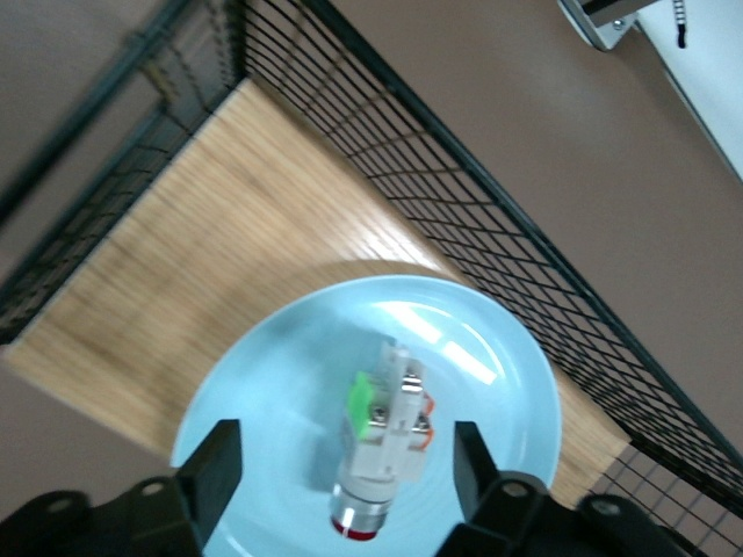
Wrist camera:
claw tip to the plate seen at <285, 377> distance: 49 mm
